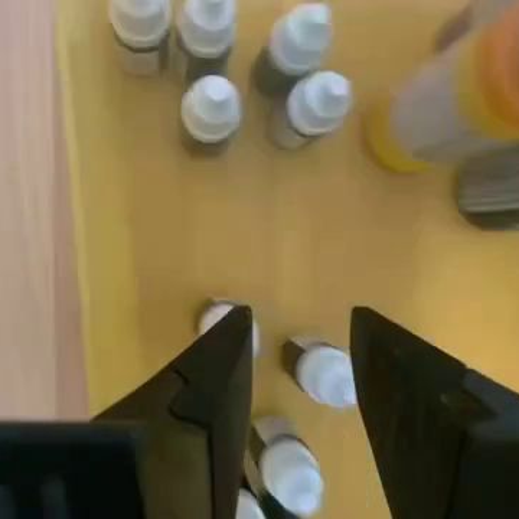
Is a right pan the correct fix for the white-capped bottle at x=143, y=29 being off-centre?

no

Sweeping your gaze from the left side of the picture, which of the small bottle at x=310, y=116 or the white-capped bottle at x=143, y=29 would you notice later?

the small bottle

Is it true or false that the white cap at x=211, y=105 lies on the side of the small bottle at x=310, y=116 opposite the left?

false

